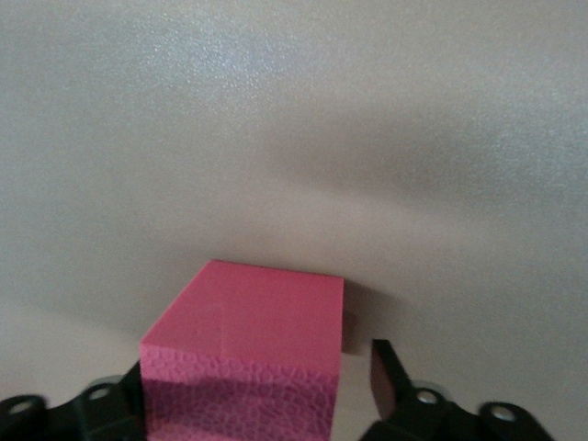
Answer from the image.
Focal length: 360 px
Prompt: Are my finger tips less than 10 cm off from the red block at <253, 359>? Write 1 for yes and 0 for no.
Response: 1

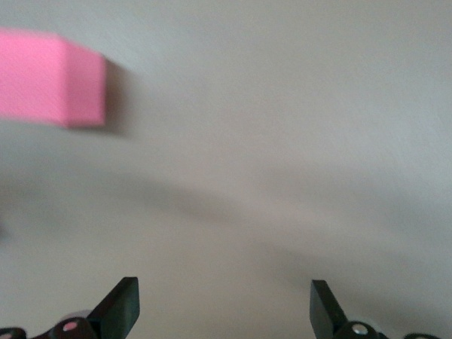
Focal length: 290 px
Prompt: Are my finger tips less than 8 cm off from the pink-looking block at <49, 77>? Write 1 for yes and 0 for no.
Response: 0

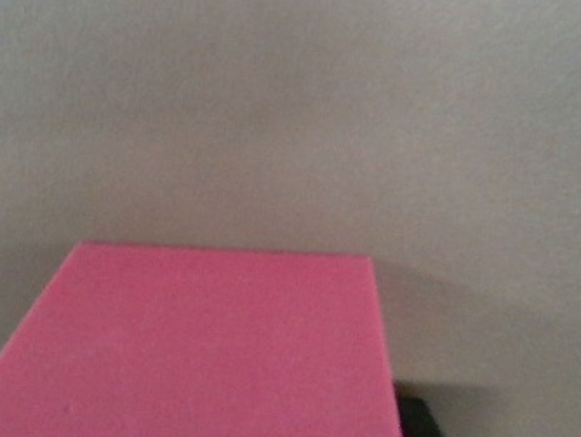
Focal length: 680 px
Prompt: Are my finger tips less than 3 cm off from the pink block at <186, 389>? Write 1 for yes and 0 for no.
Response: 0

